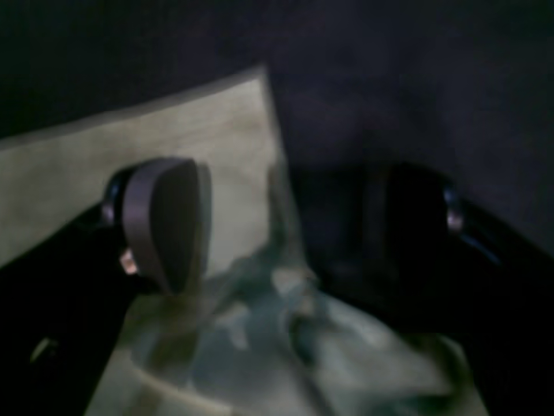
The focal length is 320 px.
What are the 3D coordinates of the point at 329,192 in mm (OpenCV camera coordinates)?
(21, -6, 126)

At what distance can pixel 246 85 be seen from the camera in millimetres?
121

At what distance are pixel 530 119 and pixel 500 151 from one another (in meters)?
0.015

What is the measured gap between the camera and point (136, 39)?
12.2cm

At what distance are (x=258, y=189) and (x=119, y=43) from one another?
77 millimetres

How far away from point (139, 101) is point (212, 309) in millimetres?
87

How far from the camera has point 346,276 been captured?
13.0cm

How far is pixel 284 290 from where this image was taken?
0.126m

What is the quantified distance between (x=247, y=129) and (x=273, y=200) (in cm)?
3.0

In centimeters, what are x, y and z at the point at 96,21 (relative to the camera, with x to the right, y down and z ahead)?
(-6.9, -7.1, 12.3)

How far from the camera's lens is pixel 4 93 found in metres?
0.133

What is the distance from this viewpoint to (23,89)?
0.132m

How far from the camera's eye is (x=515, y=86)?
0.111 m

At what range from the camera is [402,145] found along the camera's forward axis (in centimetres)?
11.9

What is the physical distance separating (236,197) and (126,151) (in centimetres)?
4.9

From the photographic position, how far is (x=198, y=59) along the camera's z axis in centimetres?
12.1

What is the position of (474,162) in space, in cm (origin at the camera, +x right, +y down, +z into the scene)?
(7.5, -1.7, 11.7)
